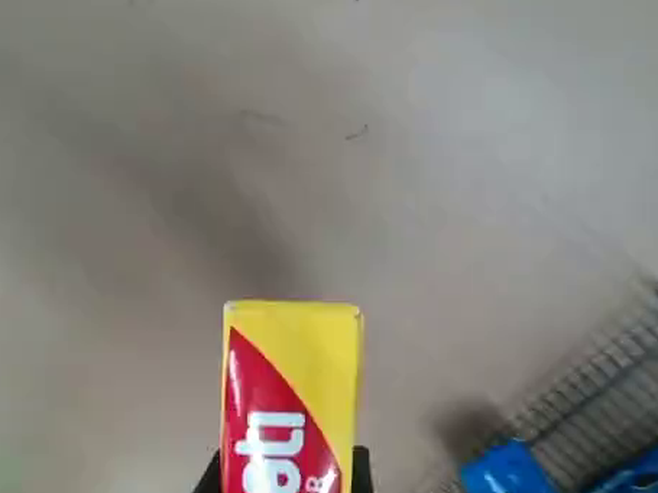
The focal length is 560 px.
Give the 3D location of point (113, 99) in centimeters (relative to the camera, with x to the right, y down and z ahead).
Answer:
(-17.5, -12.0, 45.8)

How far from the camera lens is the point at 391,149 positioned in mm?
442

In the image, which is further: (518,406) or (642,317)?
(518,406)

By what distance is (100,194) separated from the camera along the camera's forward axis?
0.48 meters

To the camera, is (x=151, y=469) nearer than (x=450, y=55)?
No

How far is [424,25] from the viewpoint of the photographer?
416 millimetres

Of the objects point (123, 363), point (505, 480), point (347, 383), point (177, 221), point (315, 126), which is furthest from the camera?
point (123, 363)

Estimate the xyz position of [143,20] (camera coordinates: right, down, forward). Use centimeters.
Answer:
(-14.3, -17.5, 44.0)

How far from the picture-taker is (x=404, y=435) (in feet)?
1.66

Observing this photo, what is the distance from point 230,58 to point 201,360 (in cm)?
26.3

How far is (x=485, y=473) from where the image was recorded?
41.0 cm

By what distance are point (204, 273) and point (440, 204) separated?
20.9cm

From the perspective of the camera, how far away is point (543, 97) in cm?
41.8

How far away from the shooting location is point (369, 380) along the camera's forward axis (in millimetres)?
495

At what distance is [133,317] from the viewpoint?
50.7cm

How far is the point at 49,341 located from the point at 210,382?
0.16 m

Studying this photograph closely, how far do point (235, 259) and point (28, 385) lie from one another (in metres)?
0.26

